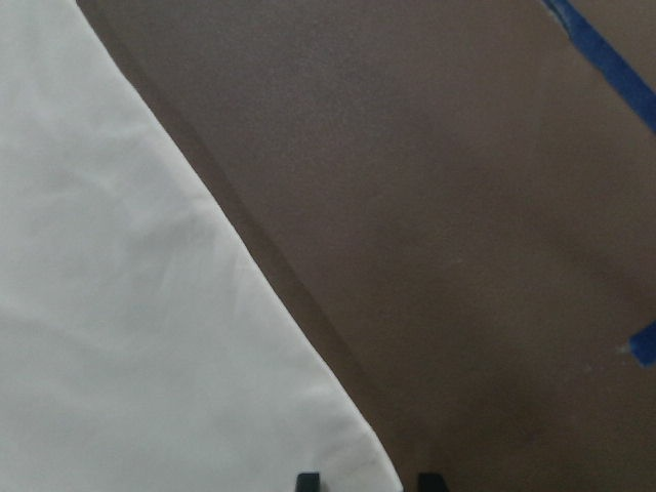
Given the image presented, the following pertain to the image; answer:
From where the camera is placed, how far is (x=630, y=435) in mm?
149

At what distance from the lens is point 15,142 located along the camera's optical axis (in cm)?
20.3

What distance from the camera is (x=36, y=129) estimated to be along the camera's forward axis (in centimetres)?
20.3

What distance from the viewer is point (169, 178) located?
18.8cm

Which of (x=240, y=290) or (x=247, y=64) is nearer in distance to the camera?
(x=240, y=290)

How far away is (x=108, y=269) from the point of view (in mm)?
185

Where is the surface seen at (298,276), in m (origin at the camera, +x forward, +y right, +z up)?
(0.175, -0.011, -0.012)

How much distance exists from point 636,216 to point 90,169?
0.207 m

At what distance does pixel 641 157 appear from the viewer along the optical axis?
167 millimetres

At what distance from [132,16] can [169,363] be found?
151 millimetres

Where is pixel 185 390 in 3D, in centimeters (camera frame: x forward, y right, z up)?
(17.0, -5.2, -5.2)

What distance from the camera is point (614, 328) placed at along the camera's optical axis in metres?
0.156

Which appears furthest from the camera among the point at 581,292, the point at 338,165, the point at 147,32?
the point at 147,32

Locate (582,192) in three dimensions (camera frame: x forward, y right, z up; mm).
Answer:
(167, 89, 18)

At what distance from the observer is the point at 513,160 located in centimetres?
17.3

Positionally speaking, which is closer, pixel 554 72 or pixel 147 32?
pixel 554 72

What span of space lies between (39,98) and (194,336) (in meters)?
0.128

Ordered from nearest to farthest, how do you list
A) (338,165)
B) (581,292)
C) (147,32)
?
(581,292)
(338,165)
(147,32)

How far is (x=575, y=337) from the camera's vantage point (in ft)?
0.517

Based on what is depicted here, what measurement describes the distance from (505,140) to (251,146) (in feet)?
0.318

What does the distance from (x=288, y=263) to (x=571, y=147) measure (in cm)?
11.1

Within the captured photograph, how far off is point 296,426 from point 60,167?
5.60 inches

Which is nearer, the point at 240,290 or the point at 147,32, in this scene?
the point at 240,290
